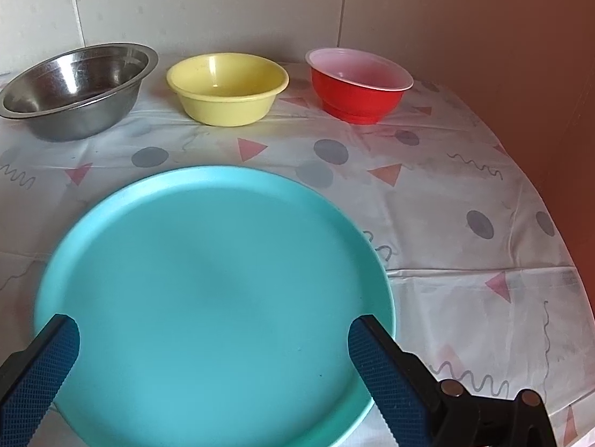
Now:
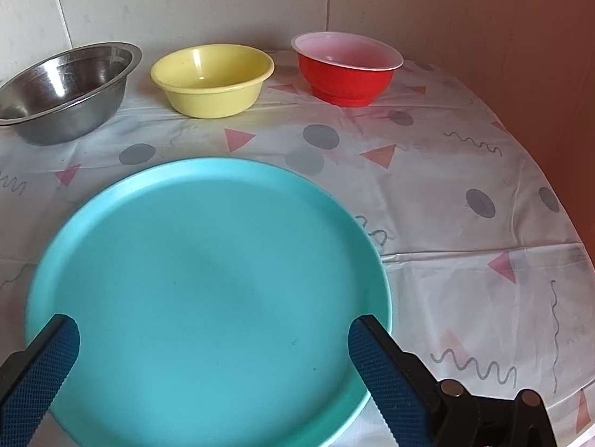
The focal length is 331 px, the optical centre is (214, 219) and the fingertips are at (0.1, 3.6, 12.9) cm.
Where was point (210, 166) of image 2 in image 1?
[221, 174]
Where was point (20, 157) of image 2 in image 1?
[29, 152]
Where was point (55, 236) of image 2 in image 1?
[65, 234]
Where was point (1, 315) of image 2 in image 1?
[7, 311]
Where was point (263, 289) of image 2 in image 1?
[272, 297]
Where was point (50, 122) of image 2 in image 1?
[61, 119]
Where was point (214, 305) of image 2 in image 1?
[223, 312]
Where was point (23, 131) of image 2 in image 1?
[34, 126]
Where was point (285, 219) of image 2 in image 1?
[295, 230]
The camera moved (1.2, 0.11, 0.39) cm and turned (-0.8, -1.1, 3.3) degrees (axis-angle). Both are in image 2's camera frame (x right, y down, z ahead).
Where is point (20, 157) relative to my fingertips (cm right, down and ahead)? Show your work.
Match in image 1: (29, 152)
Lens distortion: too large to triangulate
Estimated depth ≈ 28.5 cm
Right of the camera ≈ -19.3 cm
Down from the camera ≈ -6.1 cm
Offset = (right, down, depth) - fingertips = (-19.3, -6.1, 28.5) - (0.1, 3.6, 12.9) = (-19.4, -9.7, 15.6) cm
Between the fingers? no
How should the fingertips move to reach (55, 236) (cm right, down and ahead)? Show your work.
Match in image 1: (65, 234)
Lens distortion: too large to triangulate
Estimated depth ≈ 19.8 cm
Right of the camera ≈ -10.4 cm
Down from the camera ≈ 1.1 cm
Offset = (right, down, depth) - fingertips = (-10.4, 1.1, 19.8) - (0.1, 3.6, 12.9) = (-10.5, -2.5, 6.9) cm
Between the fingers? no
